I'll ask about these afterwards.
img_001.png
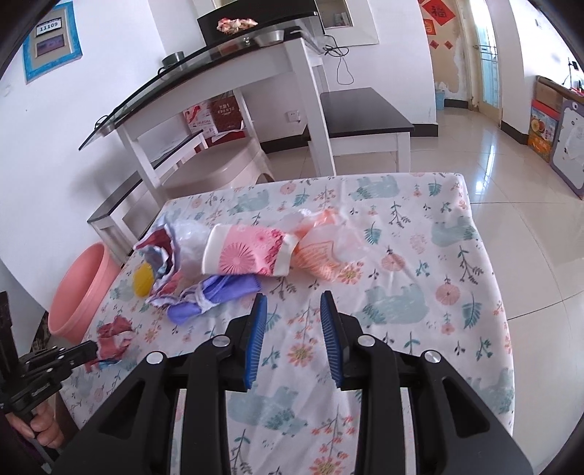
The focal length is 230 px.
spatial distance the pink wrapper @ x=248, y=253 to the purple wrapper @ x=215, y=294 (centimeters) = 5.1
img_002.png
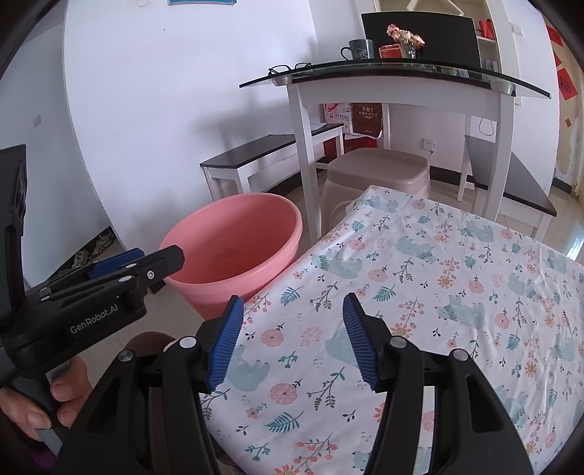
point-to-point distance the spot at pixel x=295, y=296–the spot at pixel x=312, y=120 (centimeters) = 168.4
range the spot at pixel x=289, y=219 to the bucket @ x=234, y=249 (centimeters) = 16.6
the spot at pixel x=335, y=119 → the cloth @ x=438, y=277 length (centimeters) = 167.2
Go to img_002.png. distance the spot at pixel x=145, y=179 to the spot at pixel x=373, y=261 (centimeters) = 98.5
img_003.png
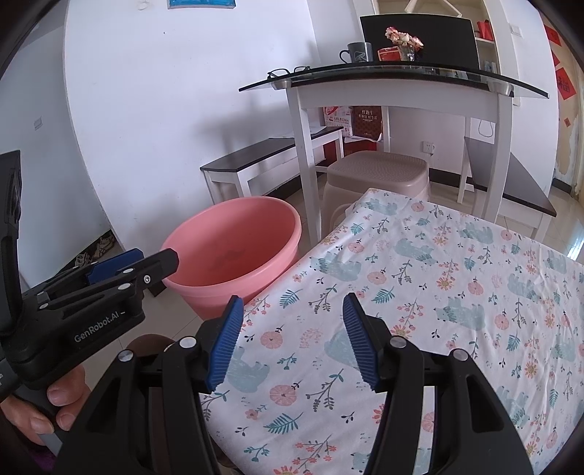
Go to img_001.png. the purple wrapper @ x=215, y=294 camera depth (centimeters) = 20.0
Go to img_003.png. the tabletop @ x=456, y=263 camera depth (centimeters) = 23.7
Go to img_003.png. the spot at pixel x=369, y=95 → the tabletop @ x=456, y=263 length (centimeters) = 46.7
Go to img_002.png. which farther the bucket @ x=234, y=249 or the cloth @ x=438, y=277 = bucket
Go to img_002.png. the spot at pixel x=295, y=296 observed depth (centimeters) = 24.6
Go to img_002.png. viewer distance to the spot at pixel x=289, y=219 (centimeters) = 32.8
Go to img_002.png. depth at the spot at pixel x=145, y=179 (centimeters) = 82.0
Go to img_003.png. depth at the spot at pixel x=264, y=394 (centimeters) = 16.1
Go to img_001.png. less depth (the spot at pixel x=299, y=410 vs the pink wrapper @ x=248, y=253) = spot at pixel x=299, y=410
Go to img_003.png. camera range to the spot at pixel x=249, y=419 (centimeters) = 14.1
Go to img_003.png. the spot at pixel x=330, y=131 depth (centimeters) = 125.9
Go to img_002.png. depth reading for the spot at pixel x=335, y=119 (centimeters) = 155.9
